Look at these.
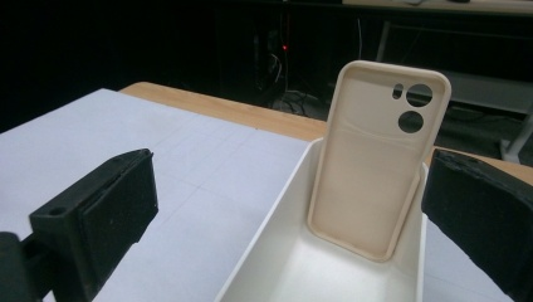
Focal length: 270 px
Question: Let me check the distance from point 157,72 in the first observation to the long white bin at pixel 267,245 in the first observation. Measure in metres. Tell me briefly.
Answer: About 1.57 metres apart.

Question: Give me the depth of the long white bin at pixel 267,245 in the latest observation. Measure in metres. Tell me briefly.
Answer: The long white bin at pixel 267,245 in the latest observation sits about 0.19 metres away.

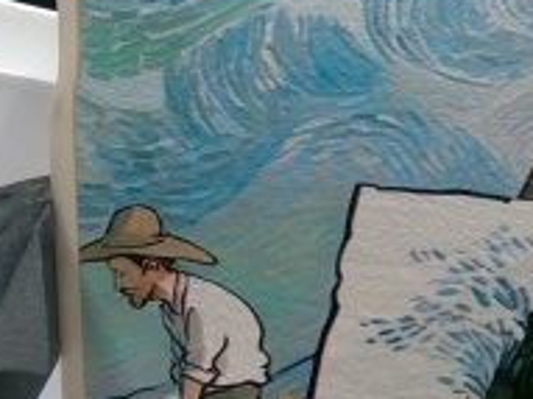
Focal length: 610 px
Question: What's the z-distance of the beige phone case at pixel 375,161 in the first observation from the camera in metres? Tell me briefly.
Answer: Close to 0.23 metres.

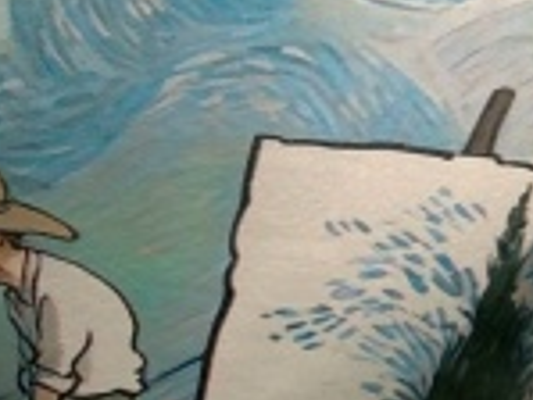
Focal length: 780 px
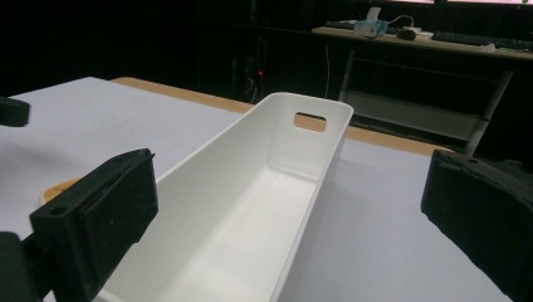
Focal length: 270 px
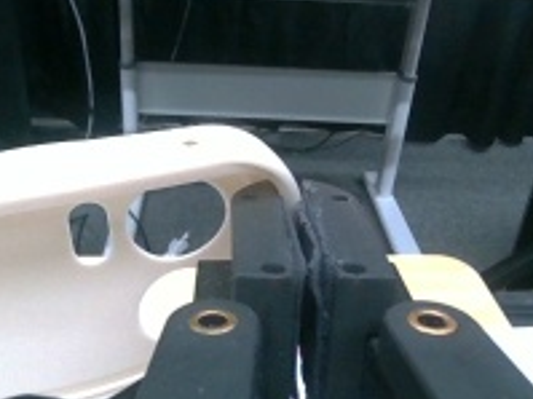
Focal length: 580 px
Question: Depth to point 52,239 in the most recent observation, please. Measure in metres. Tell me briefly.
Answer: I'd say 0.12 metres.

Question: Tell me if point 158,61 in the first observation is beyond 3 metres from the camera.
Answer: no

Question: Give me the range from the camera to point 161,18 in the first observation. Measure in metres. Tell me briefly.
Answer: Looks like 1.41 metres.

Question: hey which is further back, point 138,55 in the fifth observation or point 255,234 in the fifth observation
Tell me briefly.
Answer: I'd go with point 138,55 in the fifth observation.

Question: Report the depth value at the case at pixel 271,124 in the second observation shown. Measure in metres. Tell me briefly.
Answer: Roughly 0.08 metres from the viewpoint.

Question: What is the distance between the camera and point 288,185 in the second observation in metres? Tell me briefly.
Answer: The camera is 0.08 metres from point 288,185 in the second observation.

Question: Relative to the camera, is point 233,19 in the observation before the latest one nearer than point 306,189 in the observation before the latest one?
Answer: no

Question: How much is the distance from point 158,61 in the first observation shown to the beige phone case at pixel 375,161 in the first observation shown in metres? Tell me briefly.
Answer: It's about 1.55 metres.

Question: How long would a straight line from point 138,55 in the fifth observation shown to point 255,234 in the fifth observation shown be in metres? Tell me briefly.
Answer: It comes to 1.57 metres.

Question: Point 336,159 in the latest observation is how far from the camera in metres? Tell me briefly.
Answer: Around 2.02 metres.

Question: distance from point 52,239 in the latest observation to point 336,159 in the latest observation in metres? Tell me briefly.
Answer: Straight line: 1.93 metres.

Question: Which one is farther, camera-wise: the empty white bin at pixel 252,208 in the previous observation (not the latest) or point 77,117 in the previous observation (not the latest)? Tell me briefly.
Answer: Point 77,117 in the previous observation (not the latest) is further.

